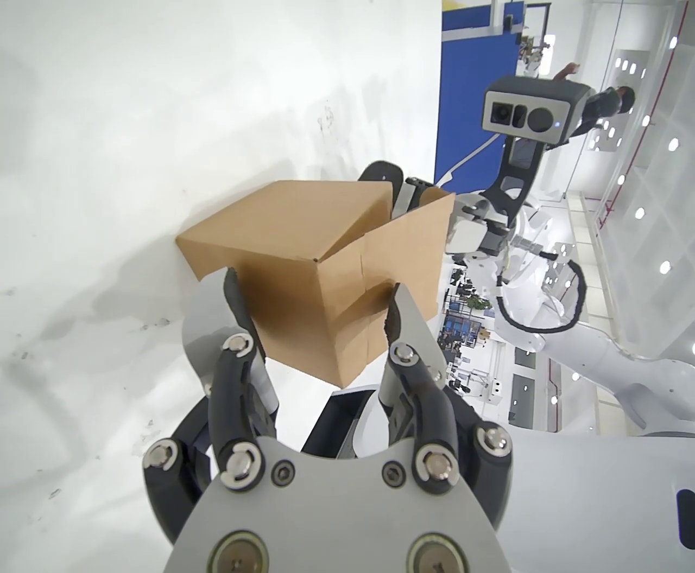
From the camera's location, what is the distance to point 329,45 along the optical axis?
0.602 ft

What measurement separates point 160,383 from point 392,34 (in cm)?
38.7

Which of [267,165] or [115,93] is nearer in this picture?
[115,93]

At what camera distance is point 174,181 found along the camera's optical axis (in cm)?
11.4

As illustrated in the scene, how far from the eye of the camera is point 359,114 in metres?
0.24

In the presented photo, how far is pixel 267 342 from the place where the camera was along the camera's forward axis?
13.6cm

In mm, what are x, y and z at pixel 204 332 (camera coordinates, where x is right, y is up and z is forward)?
(-48, -14, 92)

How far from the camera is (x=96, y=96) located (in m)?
0.08

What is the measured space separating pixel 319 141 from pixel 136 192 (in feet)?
0.47

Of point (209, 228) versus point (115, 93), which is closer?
point (115, 93)

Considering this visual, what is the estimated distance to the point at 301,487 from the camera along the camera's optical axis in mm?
57

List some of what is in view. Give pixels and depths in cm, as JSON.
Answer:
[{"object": "carton", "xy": [303, 256], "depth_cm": 9.3}]

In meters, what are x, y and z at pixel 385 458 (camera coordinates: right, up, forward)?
(0.012, -0.041, 0.064)

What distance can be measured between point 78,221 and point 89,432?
88 millimetres

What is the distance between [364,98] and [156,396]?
292mm

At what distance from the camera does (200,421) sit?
0.08 metres

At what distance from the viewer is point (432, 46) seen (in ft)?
1.26

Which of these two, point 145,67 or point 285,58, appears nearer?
point 145,67
